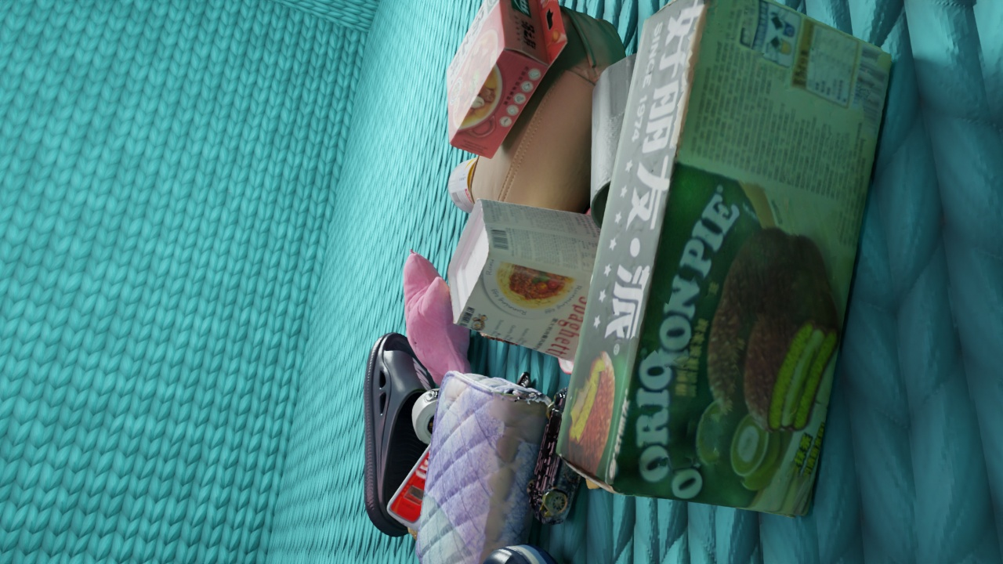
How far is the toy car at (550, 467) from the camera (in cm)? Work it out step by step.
Edges: (566, 395), (534, 516)
Actual size across the view: about 9.7 cm
Size in the image = sqrt((566 - 534)^2 + (516 - 395)^2) = 125 px
Focal length: about 720 px
Distance from the camera = focal length * actual size / size in the image = 720 * 9.7 / 125 = 55.9 cm
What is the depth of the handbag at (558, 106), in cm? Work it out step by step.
Edges: (571, 9), (524, 204)
Actual size across the view: about 18.0 cm
Size in the image = sqrt((571 - 524)^2 + (204 - 9)^2) = 201 px
Distance from the camera = focal length * actual size / size in the image = 720 * 18.0 / 201 = 64.5 cm
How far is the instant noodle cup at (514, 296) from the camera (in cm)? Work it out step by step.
Edges: (533, 206), (505, 342)
Actual size across the view: about 10.9 cm
Size in the image = sqrt((533 - 505)^2 + (342 - 206)^2) = 139 px
Distance from the camera = focal length * actual size / size in the image = 720 * 10.9 / 139 = 56.5 cm
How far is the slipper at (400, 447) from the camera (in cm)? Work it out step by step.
Edges: (405, 337), (381, 531)
Actual size across the view: about 24.6 cm
Size in the image = sqrt((405 - 381)^2 + (531 - 337)^2) = 195 px
Distance from the camera = focal length * actual size / size in the image = 720 * 24.6 / 195 = 90.8 cm
